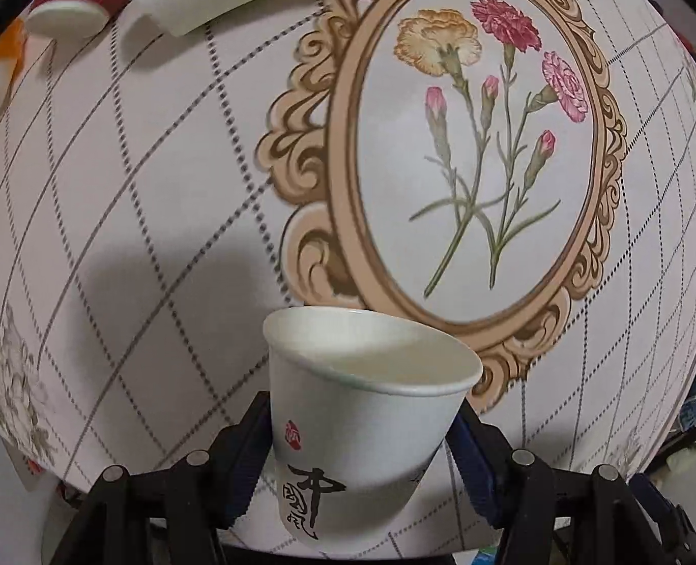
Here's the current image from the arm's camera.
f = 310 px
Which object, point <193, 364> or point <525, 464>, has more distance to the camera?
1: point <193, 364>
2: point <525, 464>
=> 1
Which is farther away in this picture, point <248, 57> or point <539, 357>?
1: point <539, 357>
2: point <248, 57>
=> 1
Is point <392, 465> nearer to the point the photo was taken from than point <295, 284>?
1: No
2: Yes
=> 2
